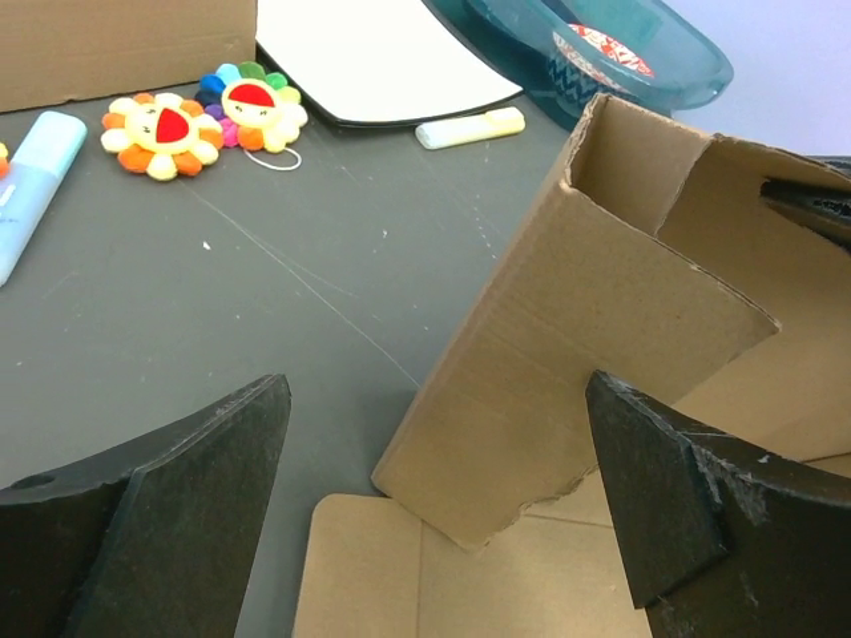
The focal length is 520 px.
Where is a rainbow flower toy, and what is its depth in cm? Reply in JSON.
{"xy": [261, 113], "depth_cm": 35.2}
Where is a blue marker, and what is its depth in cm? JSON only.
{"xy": [43, 160], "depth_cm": 27.3}
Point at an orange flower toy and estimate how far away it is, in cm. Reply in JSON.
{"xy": [161, 136], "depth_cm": 30.7}
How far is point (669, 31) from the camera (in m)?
0.604
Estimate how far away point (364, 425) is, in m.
0.267
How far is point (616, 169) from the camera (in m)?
0.154
